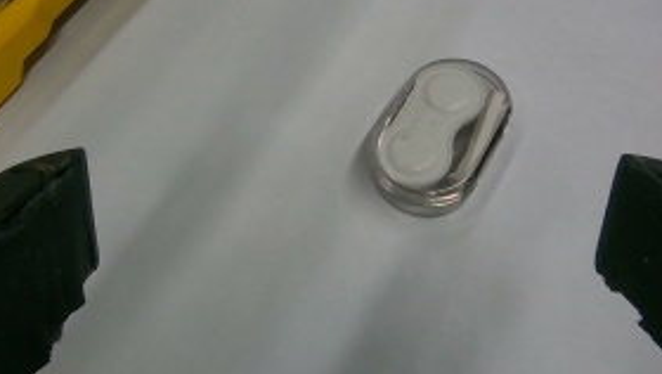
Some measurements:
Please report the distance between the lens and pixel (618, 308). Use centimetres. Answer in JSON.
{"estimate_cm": 18.1}
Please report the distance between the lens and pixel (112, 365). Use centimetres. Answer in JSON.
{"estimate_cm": 17.7}
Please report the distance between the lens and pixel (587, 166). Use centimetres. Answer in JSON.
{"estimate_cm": 20.3}
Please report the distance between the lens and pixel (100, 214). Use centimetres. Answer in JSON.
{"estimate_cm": 20.2}
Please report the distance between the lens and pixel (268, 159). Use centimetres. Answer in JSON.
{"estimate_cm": 20.9}
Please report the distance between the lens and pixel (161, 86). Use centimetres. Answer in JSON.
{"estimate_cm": 22.8}
